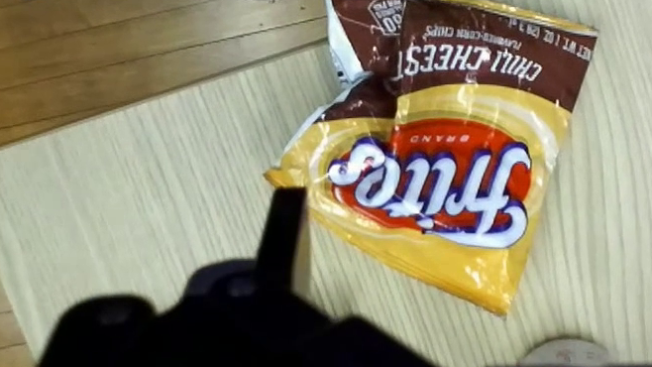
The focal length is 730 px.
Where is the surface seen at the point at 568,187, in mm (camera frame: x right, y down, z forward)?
(114, 2, 338)

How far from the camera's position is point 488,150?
305mm

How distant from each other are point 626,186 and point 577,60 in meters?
0.069

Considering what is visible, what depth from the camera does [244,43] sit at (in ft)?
3.503

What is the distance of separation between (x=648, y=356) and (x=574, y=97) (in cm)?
14.0

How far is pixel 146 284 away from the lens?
377mm

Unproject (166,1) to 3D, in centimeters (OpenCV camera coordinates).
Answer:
(-23.2, -26.7, 106.6)

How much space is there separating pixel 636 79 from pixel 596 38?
1.19 inches

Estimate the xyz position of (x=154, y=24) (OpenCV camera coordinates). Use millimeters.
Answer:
(-253, -236, 1077)

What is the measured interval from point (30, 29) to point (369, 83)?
93.9 cm

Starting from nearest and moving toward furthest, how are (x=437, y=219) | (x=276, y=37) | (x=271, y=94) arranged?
(x=437, y=219) → (x=271, y=94) → (x=276, y=37)

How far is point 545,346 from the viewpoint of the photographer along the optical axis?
353mm

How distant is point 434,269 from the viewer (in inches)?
12.47

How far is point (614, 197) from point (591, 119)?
0.040 m

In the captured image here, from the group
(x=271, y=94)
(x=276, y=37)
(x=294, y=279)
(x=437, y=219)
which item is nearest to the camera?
(x=294, y=279)

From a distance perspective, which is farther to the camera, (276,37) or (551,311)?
(276,37)

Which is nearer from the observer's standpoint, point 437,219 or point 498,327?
point 437,219

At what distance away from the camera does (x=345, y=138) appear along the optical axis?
0.998ft

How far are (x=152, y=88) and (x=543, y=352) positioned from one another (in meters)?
0.871

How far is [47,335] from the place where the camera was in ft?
1.281

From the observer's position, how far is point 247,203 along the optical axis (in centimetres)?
35.9

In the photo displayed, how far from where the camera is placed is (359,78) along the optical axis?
31.0cm

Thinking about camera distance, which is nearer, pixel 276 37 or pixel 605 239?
pixel 605 239
